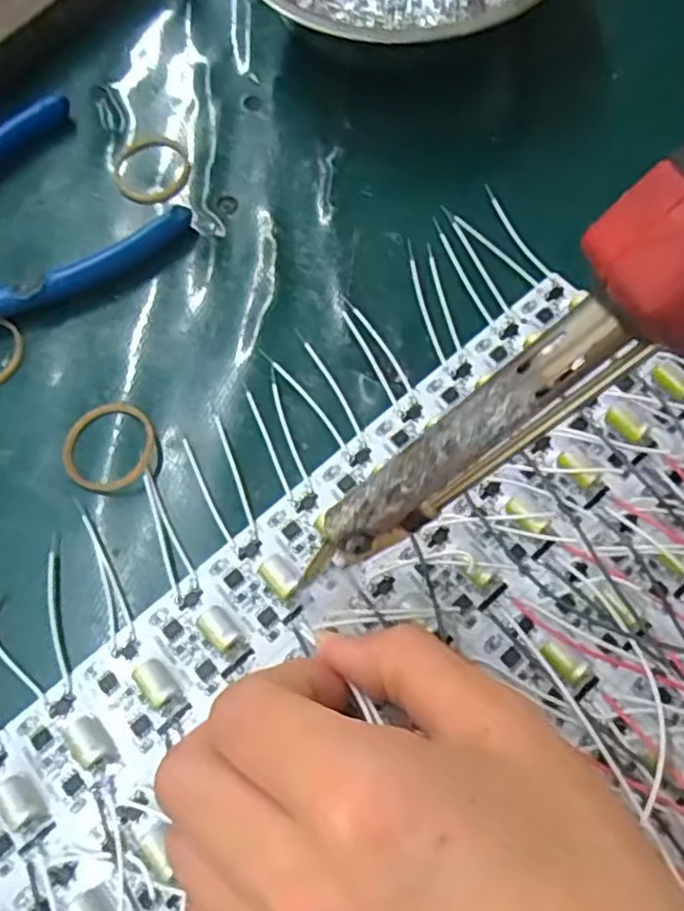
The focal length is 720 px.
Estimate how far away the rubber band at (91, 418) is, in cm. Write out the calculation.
Edge pixels: (61, 449), (158, 449)
Real span ≈ 3.1 cm
Span in pixels = 158 − 61 = 97 px
Distance = focal length × real span / span in pixels = 720 × 3.1 / 97 = 23.0 cm
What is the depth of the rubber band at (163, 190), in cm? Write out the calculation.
Edge pixels: (113, 170), (191, 170)
Real span ≈ 3.0 cm
Span in pixels = 191 − 113 = 78 px
Distance = focal length × real span / span in pixels = 720 × 3.0 / 78 = 27.7 cm
